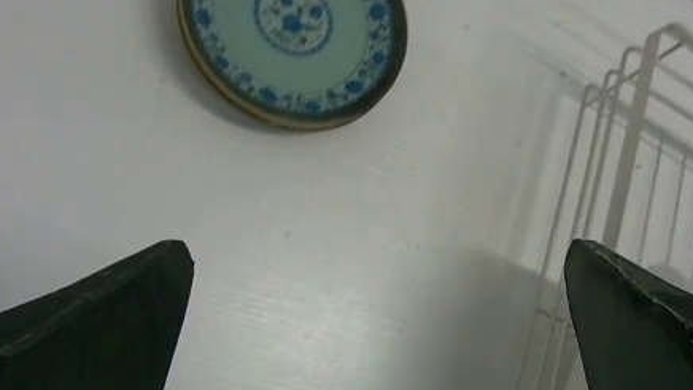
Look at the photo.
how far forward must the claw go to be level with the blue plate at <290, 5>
10.1 in
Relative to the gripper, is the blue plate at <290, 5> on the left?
yes
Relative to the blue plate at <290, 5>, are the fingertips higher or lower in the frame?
lower
